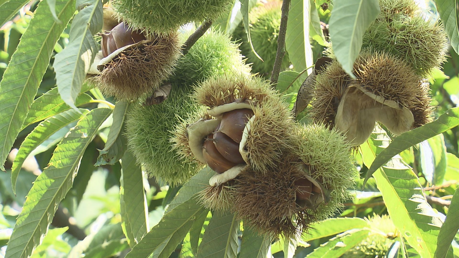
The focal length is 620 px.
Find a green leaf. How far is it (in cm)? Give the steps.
Location: (132, 200)
Endpoints: (113, 115), (136, 243)
Size in pixels = sqrt((136 - 113)^2 + (243 - 115)^2) = 130 px
Actual size: about 9.2 cm
Distance = focal length * actual size / size in pixels = 620 * 9.2 / 130 = 43.9 cm
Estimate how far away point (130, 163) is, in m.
0.440
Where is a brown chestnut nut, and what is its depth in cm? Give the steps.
Location: (119, 38)
Endpoints: (100, 45), (140, 30)
Size in pixels = sqrt((140 - 100)^2 + (45 - 30)^2) = 43 px
Actual size: about 2.6 cm
Distance = focal length * actual size / size in pixels = 620 * 2.6 / 43 = 37.5 cm
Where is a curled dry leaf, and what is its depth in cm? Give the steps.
Location: (309, 85)
Endpoints: (294, 115), (325, 56)
Size in pixels = sqrt((325 - 294)^2 + (115 - 56)^2) = 67 px
Actual size: about 3.8 cm
Distance = focal length * actual size / size in pixels = 620 * 3.8 / 67 = 35.2 cm
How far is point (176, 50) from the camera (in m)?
0.376
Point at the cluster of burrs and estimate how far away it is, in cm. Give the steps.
Location: (264, 157)
Endpoints: (194, 98), (334, 211)
Size in pixels = sqrt((334 - 194)^2 + (211 - 98)^2) = 180 px
Actual size: about 9.3 cm
Distance = focal length * actual size / size in pixels = 620 * 9.3 / 180 = 32.0 cm
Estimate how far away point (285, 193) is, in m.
0.312
